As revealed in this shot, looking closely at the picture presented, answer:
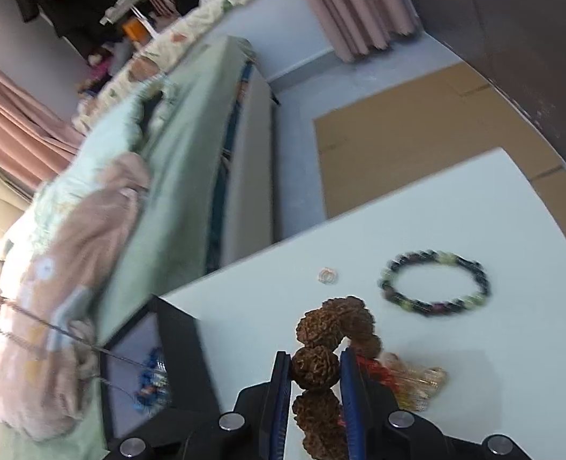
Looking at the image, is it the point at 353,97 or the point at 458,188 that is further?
the point at 353,97

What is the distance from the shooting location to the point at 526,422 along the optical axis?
12.2 cm

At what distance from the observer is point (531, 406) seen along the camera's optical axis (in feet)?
0.409

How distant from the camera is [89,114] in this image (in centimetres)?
168.6

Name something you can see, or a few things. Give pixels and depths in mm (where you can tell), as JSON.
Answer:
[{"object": "white tabletop", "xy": [501, 389], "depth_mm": 142}, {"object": "box", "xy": [137, 378], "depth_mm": 309}, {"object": "gold trinket", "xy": [415, 378], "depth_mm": 174}, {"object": "small ring", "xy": [328, 275]}]

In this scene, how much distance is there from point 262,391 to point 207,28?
1727 millimetres

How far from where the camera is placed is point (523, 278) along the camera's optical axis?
6.65 inches

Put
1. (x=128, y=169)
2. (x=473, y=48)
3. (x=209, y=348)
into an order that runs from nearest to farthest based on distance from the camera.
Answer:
(x=209, y=348) < (x=128, y=169) < (x=473, y=48)

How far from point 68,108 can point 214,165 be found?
5.960ft

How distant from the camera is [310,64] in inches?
61.54

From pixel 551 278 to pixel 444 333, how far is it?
0.270ft

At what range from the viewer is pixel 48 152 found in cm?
171.6

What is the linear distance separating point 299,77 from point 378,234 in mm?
1588

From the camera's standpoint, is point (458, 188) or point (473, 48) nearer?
point (458, 188)

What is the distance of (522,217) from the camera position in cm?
19.1

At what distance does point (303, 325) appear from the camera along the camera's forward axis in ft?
0.459

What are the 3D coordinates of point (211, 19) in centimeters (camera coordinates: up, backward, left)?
(104.9, -136.3, 37.2)

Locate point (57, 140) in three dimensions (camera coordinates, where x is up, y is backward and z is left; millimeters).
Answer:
(607, -1663, 1418)
